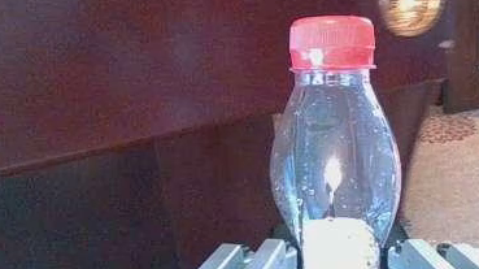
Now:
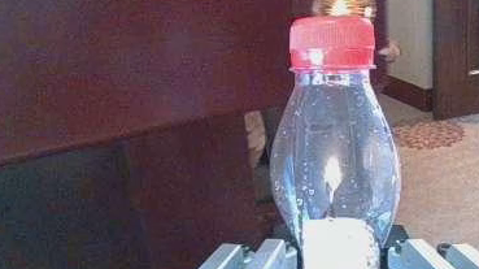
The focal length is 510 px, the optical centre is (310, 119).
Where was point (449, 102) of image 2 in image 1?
[460, 95]
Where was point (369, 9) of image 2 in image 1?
[436, 1]
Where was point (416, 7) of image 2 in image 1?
hidden
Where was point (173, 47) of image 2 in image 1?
[248, 39]
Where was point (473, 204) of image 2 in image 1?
out of view
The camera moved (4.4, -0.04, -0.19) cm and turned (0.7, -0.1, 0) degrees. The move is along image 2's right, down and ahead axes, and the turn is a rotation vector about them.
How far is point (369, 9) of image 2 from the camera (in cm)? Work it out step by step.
In image 1: (436, 1)
Lens distortion: small
With the camera's turn undone = (436, 1) rotated by (-0.7, 0.1, 0) degrees = (437, 7)
Disparity in x = 437 - 369 = 68 px
Pixels from centre = 437 - 310 = 127 px
Depth = (focal length * move right - pixels from centre * move ahead) / disparity = (510 * 4.4 - 127 * (-0.19)) / 68 = (2244 - (-24.13)) / 68 = 2268.13 / 68 = 33.4 cm
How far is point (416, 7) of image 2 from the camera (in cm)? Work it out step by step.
In image 1: hidden, so can't triangulate
Depth by eye: about 194.4 cm
